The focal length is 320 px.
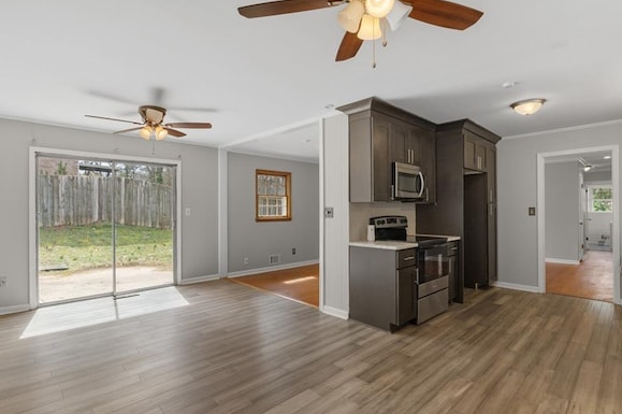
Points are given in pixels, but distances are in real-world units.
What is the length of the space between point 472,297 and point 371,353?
8.39ft

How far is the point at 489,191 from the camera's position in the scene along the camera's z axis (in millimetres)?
5159

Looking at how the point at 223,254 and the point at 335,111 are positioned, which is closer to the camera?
the point at 335,111

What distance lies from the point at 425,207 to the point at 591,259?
20.2ft

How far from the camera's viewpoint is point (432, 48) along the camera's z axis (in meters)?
2.50

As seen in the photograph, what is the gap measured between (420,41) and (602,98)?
2.65m

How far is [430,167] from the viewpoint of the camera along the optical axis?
4.64 m

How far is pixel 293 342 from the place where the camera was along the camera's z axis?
3147 millimetres

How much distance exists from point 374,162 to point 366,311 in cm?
168

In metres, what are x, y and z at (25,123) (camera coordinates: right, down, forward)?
(-3.80, -1.11, 4.27)

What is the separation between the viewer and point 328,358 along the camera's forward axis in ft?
9.17

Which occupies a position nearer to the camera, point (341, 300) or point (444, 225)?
point (341, 300)

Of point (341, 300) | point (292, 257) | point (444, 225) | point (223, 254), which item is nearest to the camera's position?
point (341, 300)

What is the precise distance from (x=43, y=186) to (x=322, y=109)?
4006 mm

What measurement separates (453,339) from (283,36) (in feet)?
10.3

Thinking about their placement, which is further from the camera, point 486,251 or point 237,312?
point 486,251

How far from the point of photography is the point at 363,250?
12.0 feet

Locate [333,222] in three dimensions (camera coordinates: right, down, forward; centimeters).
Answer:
(28, 19, 403)

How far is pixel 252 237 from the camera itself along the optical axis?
6683mm

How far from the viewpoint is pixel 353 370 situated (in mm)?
2585

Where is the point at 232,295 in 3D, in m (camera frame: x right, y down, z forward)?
(-1.22, 1.37, 4.94)

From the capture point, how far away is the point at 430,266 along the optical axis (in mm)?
3803

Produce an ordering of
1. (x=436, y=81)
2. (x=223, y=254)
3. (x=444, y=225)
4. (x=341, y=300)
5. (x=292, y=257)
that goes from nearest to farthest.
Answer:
1. (x=436, y=81)
2. (x=341, y=300)
3. (x=444, y=225)
4. (x=223, y=254)
5. (x=292, y=257)
